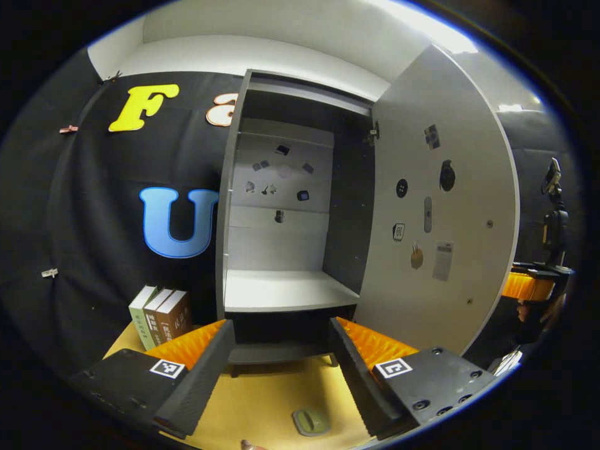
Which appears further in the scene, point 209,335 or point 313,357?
point 313,357

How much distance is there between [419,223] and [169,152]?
2.946ft

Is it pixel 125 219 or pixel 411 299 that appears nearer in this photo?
pixel 411 299

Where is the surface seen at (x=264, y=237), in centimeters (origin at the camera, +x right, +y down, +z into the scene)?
(-12.1, 4.8, 67.8)

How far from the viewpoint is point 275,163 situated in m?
0.686

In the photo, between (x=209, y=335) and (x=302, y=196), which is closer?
(x=209, y=335)

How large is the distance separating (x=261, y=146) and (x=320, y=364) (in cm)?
89.1

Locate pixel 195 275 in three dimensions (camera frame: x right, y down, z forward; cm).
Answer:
(-43.5, 24.2, 73.5)

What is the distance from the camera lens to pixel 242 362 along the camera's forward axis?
374 mm

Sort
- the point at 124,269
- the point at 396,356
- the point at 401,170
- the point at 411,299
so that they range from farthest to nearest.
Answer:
the point at 124,269 > the point at 401,170 > the point at 411,299 > the point at 396,356

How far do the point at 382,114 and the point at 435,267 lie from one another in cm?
44.5

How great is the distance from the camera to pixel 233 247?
2.122 ft

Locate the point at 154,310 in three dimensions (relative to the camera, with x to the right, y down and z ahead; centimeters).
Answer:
(-35.3, 24.1, 35.3)

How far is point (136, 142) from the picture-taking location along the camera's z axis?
0.564m

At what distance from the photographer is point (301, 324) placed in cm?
60.1

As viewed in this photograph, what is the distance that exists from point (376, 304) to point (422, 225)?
0.225 meters

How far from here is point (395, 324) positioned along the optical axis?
33.9 centimetres

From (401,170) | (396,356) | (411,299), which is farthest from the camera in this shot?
(401,170)

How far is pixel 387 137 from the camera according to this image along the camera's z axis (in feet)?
1.403

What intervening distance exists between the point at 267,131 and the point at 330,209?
41.2cm

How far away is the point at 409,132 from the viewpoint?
0.355 metres

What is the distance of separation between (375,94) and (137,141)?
0.931 metres

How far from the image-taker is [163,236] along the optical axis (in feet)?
2.183
